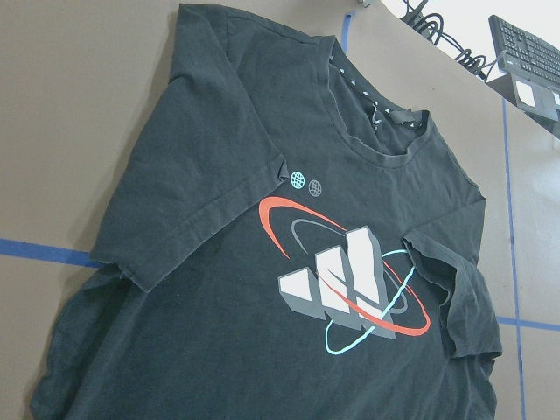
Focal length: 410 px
### Give the depth of the point at [227, 38] relative to the camera. In cm, please.
38.8

### Give the depth of the point at [160, 57] relative to the camera. In cm, please.
35.1

### Give the depth of the point at [290, 193] relative to the camera. In cm, please.
40.4

### Give the depth of the point at [315, 86] relative to the camera. In cm, please.
44.7

### Give the depth of the point at [325, 281] relative to the camera. In cm, please.
41.1

### Give the depth of the point at [322, 357] relative to the camera. In cm, please.
39.2

